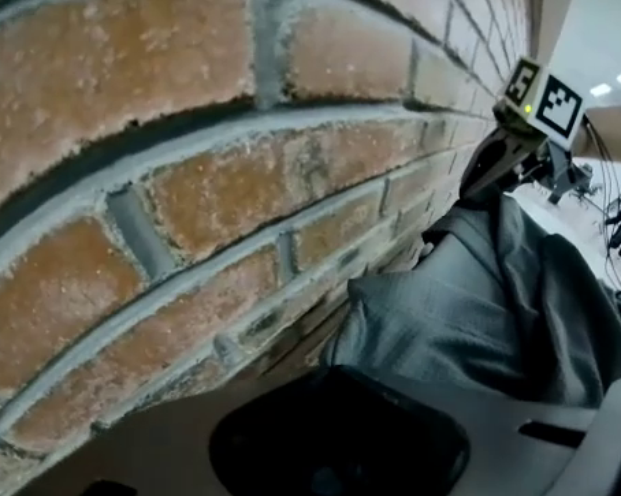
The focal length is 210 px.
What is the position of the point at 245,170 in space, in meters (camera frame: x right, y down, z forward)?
(-0.029, -0.035, 0.089)

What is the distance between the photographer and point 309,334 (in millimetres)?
243

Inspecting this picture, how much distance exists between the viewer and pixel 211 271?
0.102 meters

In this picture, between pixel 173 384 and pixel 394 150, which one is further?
pixel 394 150

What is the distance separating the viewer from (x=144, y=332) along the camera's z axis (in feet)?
0.283

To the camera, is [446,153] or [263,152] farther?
[446,153]

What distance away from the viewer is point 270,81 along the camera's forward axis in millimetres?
73

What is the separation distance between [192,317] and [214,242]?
4.8 centimetres

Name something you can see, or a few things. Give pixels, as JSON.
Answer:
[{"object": "garment", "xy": [475, 316]}]

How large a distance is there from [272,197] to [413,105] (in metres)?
0.148

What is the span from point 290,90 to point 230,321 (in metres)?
0.136

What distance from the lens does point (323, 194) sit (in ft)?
0.438

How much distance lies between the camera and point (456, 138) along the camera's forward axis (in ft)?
0.880

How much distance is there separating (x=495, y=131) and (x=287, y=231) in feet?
0.992

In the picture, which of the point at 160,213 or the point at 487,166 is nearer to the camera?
the point at 160,213

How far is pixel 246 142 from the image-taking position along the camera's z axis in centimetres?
8.2

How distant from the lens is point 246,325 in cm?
14.6

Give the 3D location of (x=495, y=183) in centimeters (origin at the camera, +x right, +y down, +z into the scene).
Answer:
(21.6, -8.2, 18.7)
